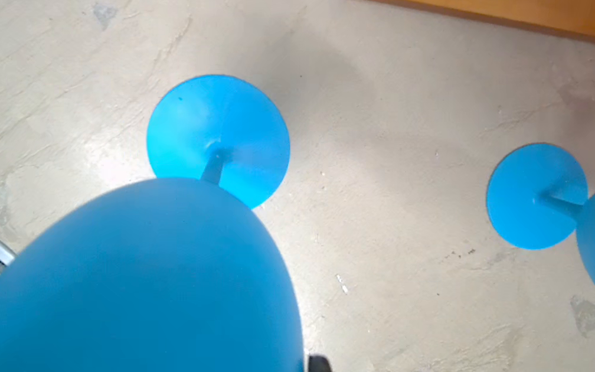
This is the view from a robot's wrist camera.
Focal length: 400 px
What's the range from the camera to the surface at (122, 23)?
From the lens, the surface at (122, 23) is about 28 centimetres away.
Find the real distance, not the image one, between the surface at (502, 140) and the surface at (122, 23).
The estimated distance from the surface at (122, 23) to the surface at (502, 140) is 29 centimetres.
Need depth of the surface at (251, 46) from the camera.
In camera coordinates, the surface at (251, 46) has a depth of 28 centimetres.
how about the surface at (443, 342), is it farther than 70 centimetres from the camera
No
